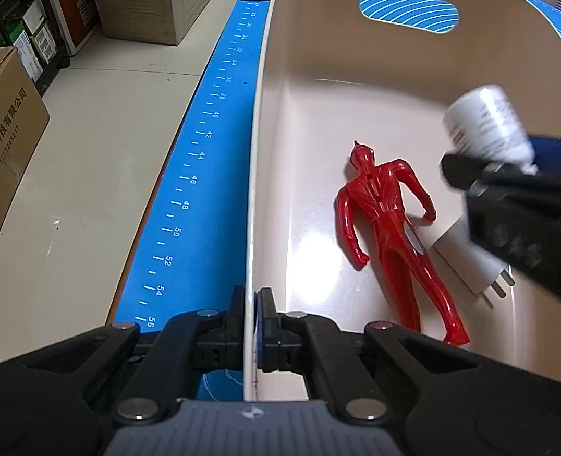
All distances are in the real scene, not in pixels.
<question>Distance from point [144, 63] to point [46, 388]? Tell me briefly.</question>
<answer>approx 41 inches</answer>
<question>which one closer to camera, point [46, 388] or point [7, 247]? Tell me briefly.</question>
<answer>Point [46, 388] is closest.</answer>
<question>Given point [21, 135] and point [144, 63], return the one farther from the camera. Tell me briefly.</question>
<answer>point [144, 63]</answer>
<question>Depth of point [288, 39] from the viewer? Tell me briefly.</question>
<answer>Estimated at 10 inches.</answer>
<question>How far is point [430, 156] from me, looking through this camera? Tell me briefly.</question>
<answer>Close to 11 inches.</answer>
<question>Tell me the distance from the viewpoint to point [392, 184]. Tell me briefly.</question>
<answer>About 9 inches from the camera.</answer>
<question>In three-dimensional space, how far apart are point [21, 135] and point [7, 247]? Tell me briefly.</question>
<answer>I'd say 10 inches.</answer>
